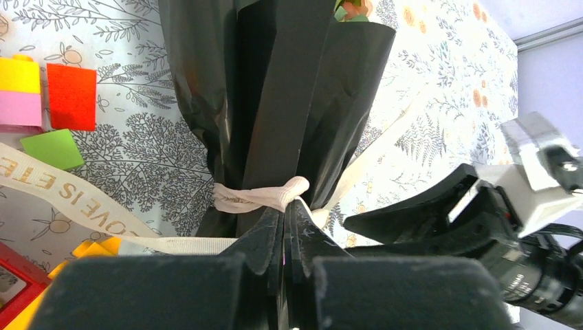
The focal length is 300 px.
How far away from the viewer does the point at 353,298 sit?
30mm

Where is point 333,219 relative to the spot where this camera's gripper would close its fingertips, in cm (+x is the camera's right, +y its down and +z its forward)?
(5.1, 4.3, 20.4)

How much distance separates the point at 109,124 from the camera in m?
0.222

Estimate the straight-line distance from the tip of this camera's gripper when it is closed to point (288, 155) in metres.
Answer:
0.028

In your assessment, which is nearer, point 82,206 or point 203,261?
point 203,261

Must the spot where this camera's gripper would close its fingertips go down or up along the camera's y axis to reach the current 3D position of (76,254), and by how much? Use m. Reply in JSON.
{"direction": "down", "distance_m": 0.032}

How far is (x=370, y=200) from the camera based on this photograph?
39.5cm

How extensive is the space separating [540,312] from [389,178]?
0.229 m

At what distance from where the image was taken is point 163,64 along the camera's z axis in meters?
0.248

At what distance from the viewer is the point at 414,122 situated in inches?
18.50

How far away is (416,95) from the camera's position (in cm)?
47.8

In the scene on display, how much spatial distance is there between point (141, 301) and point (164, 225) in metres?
0.231

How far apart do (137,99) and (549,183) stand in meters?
0.295

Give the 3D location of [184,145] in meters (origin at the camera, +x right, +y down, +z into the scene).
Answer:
(-0.094, -0.020, 0.255)

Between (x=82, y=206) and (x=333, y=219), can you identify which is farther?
(x=333, y=219)

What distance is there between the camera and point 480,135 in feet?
2.018

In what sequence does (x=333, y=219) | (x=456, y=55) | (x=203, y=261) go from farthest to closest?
(x=456, y=55)
(x=333, y=219)
(x=203, y=261)

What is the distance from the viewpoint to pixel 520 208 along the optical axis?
193mm

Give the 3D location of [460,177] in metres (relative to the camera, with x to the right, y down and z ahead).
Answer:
(0.136, 0.008, 0.238)

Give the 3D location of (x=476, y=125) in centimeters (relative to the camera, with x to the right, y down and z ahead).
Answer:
(37.9, -8.8, 60.6)

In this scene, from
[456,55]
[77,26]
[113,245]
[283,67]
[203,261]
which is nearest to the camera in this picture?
[203,261]

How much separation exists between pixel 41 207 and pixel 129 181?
0.055m

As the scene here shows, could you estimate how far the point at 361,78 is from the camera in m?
0.207

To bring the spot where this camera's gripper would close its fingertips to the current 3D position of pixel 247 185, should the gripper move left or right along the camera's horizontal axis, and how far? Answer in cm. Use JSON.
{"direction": "left", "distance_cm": 2.3}

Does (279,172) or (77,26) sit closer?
(279,172)

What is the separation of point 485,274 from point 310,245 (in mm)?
55

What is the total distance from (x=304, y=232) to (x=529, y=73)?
972 millimetres
